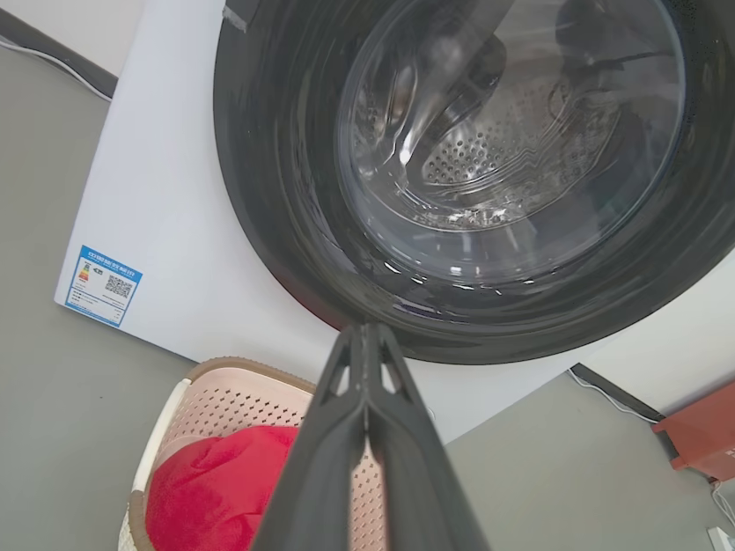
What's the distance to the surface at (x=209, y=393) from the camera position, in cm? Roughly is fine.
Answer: approximately 45 cm
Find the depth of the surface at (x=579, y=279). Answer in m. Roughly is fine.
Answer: approximately 0.43 m
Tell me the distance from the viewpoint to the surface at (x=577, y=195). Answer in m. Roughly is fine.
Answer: approximately 0.43 m
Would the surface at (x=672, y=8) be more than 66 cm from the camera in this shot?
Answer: no
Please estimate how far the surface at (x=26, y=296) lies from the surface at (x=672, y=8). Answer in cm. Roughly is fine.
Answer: approximately 67 cm
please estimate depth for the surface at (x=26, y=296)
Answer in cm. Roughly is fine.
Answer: approximately 47 cm
